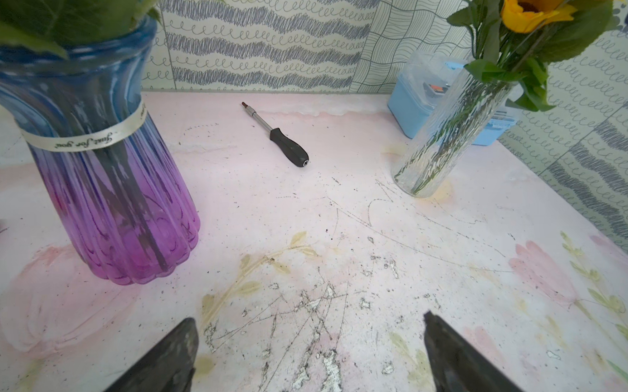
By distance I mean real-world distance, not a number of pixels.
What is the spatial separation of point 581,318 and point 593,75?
1.624ft

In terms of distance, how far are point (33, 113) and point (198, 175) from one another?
0.757ft

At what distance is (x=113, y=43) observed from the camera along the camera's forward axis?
111 millimetres

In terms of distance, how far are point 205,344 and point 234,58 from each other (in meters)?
0.466

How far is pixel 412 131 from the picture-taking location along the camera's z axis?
534 millimetres

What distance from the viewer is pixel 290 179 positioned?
0.385m

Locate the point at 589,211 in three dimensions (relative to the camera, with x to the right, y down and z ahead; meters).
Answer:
(0.639, 0.033, 0.565)

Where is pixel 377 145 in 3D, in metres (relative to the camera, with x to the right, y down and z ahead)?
(0.131, -0.098, 0.499)

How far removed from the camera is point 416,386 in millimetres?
252

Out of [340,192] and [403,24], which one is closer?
[340,192]

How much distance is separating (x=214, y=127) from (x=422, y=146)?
0.346 m

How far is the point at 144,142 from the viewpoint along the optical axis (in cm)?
16.9

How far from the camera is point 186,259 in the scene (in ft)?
0.844

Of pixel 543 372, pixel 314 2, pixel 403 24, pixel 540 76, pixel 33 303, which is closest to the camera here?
pixel 33 303

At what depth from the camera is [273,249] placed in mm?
305

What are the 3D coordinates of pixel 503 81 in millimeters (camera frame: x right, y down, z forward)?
(206, -117, 263)

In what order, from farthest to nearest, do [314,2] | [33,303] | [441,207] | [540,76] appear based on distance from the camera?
1. [314,2]
2. [441,207]
3. [540,76]
4. [33,303]

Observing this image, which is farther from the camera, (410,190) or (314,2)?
(314,2)

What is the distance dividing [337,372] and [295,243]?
0.140 meters

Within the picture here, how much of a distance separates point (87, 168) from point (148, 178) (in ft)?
0.132

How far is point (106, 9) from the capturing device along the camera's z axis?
102 mm

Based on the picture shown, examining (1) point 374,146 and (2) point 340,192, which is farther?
(1) point 374,146

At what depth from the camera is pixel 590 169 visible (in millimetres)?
551
